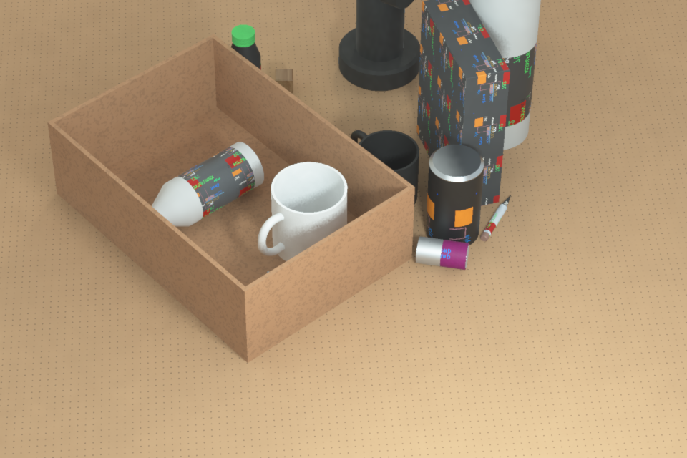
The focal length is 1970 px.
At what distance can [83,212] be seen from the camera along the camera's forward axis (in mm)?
2462

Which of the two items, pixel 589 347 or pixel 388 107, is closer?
pixel 589 347

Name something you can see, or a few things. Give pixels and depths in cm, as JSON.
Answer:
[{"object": "can", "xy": [454, 194], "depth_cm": 235.9}, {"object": "battery", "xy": [442, 252], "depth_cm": 238.6}]

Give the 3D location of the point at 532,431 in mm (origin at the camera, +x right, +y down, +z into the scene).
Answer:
(213, 228, 2225)

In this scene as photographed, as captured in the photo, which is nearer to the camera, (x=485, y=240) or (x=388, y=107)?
(x=485, y=240)

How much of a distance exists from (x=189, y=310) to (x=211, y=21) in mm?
552

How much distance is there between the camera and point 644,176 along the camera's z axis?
8.288 feet

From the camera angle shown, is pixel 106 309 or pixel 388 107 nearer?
pixel 106 309

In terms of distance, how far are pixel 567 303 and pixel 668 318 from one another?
0.12m

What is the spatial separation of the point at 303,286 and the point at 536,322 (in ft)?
0.94

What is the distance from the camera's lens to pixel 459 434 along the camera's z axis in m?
2.22

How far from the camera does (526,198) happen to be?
2.50m

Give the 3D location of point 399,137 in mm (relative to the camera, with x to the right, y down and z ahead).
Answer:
(70, -115, 2473)

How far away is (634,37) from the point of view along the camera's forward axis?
2727 mm

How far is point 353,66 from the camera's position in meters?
2.63

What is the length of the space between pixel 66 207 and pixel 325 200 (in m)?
0.33

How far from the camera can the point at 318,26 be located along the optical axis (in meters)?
2.74

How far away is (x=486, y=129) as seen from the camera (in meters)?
2.39
